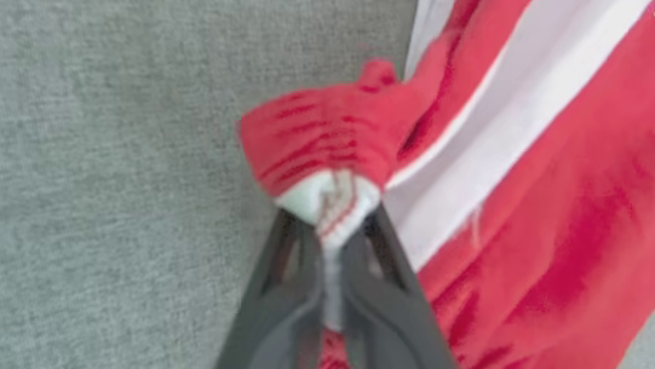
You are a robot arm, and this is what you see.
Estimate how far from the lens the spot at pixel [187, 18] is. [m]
0.123 m
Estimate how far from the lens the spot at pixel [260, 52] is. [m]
0.134 m
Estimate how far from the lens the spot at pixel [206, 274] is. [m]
0.135 m
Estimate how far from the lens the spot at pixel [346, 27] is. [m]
0.148 m
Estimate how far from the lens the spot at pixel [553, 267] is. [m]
0.213 m
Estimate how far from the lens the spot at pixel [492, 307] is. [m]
0.193 m
